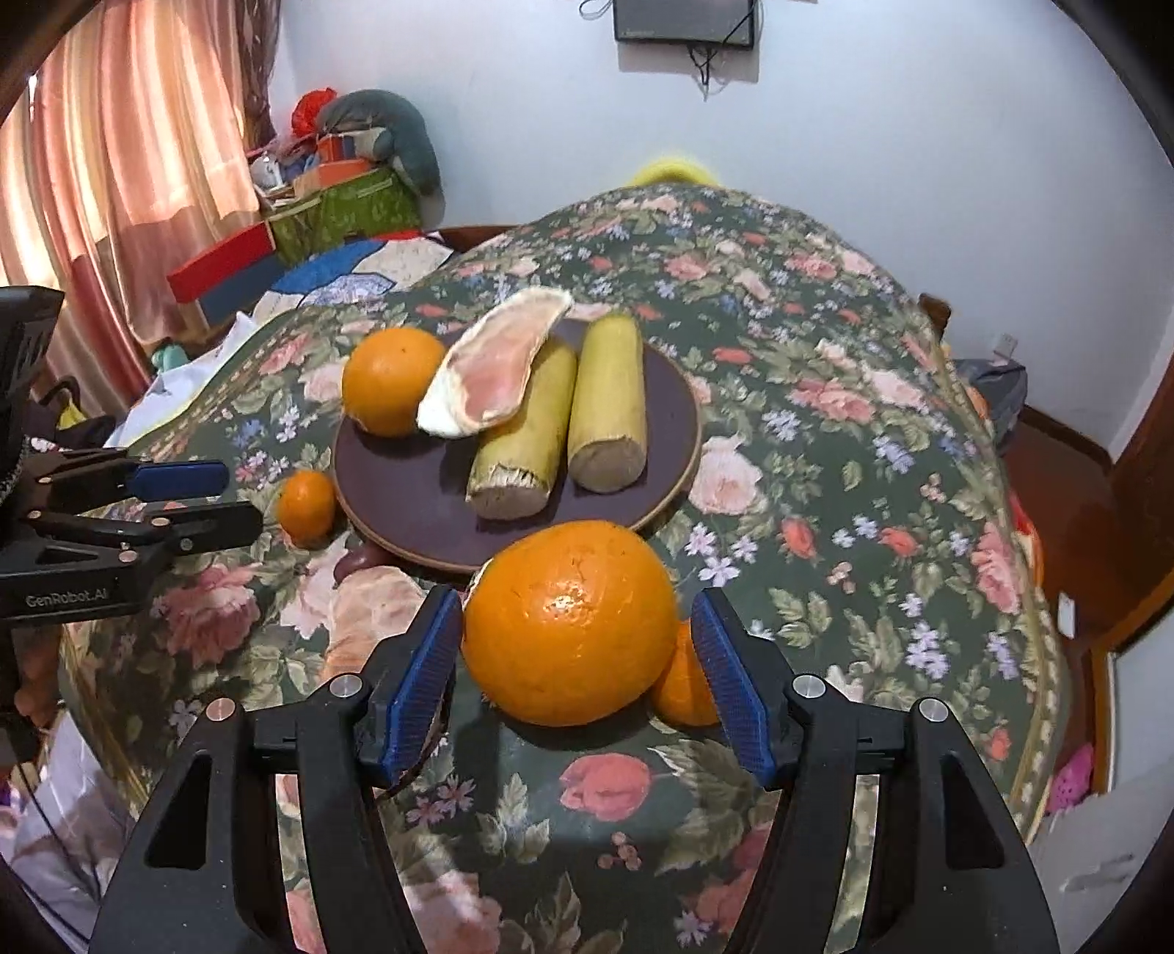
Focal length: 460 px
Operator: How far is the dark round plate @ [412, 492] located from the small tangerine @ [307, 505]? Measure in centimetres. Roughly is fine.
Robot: 5 cm
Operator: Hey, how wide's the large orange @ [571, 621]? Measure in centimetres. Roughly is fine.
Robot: 6 cm
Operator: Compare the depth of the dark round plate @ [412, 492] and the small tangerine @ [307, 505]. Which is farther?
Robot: The dark round plate
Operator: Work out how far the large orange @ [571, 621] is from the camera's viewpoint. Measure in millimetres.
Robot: 107 mm
